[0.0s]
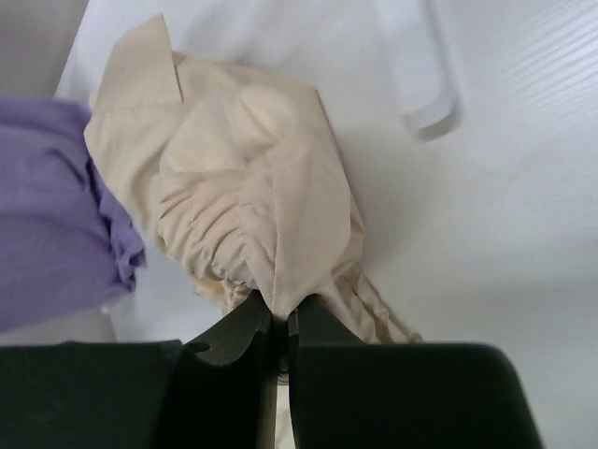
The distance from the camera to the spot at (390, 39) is 23.9 centimetres.
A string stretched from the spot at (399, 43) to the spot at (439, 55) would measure 2.7 centimetres.
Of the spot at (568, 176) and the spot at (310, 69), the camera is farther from the spot at (310, 69).
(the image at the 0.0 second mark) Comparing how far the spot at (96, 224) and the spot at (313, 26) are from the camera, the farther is the spot at (96, 224).
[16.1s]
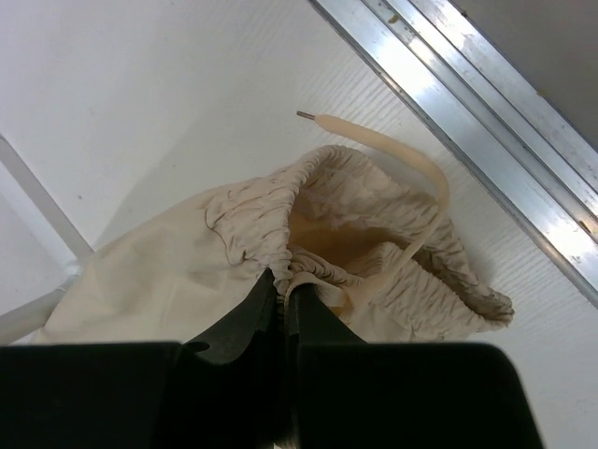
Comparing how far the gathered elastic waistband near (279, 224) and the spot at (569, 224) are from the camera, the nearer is the gathered elastic waistband near (279, 224).
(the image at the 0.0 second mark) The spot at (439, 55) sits 22.7 centimetres from the camera.
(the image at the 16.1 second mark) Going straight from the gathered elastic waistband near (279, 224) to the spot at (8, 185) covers 34.2 centimetres.
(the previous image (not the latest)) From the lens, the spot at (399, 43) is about 23.6 centimetres away.
